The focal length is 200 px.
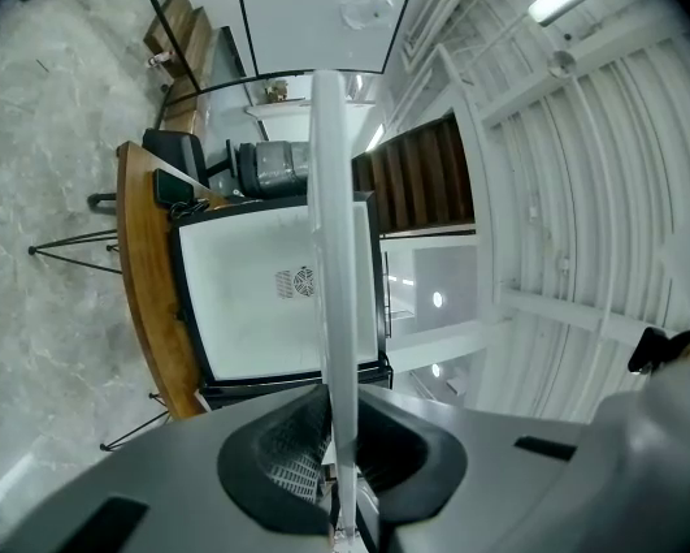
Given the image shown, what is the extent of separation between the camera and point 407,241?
1.67 metres

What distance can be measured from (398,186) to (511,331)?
2.21m

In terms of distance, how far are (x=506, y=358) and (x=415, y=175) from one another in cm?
240.2

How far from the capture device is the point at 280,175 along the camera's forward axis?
2.41 m

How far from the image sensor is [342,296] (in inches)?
2.63

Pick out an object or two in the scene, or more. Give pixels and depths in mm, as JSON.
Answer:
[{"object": "shelf", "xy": [332, 264], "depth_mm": 65}, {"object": "fridge", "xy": [257, 303], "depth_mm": 585}]

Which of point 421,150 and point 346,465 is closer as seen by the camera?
point 346,465

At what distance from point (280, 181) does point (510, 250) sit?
2.75 meters

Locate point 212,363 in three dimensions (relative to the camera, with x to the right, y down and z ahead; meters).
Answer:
(-0.326, 0.211, 0.395)

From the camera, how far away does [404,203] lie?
256.7 centimetres

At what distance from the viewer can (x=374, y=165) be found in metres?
2.69

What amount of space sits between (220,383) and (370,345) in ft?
1.27

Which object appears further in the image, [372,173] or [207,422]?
[372,173]

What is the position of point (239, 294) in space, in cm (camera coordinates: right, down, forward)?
(-33.2, 5.4, 56.9)

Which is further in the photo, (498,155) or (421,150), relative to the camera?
(421,150)

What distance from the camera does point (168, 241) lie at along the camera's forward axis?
0.35 meters

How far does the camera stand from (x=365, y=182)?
2941mm

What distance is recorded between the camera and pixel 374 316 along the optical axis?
44.5 cm
